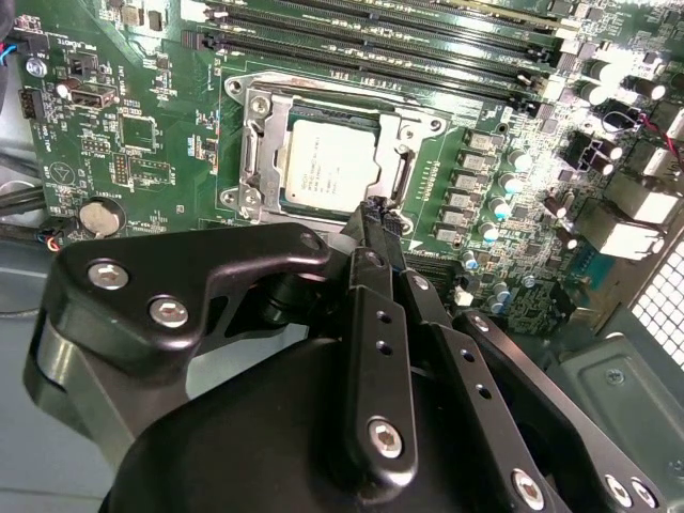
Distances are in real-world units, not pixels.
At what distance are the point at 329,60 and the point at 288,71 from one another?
19 mm

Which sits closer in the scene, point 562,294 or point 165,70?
point 165,70

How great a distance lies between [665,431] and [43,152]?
0.31 meters

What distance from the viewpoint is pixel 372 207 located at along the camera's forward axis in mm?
159

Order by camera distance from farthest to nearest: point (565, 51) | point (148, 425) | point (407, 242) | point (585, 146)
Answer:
1. point (407, 242)
2. point (585, 146)
3. point (565, 51)
4. point (148, 425)

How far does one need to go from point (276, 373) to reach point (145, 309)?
0.081 ft

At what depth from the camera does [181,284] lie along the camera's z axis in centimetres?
7.7

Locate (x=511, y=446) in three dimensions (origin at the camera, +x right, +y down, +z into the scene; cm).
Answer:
(2.9, 3.3, 7.2)

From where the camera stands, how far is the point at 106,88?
0.19m

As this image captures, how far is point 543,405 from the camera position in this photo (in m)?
0.10

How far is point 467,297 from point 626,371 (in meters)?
0.08

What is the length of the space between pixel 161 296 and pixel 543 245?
0.22 metres

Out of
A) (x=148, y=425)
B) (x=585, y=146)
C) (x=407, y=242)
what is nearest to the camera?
(x=148, y=425)

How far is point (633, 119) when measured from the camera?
7.23 inches

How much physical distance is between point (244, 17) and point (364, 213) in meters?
0.10

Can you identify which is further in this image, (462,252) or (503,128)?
(462,252)

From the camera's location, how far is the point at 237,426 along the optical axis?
6.3cm

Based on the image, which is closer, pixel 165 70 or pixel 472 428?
pixel 472 428

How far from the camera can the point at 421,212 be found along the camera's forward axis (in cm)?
22.5

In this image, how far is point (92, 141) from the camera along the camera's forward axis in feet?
0.67

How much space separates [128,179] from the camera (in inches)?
8.46

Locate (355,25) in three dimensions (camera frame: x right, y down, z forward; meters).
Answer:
(0.006, -0.095, 0.175)

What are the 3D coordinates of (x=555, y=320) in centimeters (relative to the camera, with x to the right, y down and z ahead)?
(13.3, 4.1, 26.0)
